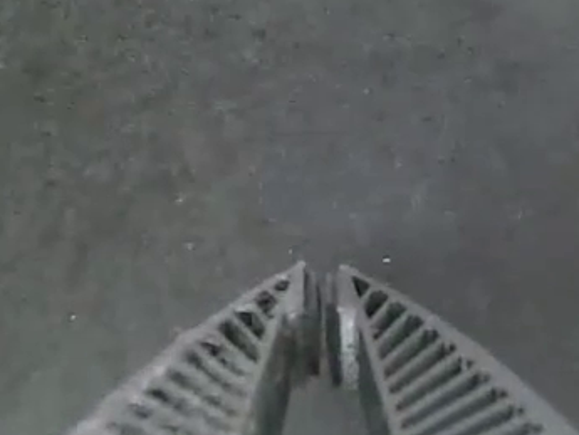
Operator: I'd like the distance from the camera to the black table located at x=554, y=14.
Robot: roughly 196 millimetres
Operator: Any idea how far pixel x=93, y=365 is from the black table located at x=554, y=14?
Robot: roughly 143 millimetres
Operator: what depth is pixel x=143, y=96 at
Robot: roughly 184 millimetres
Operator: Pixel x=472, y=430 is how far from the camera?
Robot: roughly 93 millimetres
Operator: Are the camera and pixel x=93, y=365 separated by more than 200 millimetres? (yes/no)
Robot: no
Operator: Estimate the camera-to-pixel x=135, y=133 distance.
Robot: roughly 181 millimetres
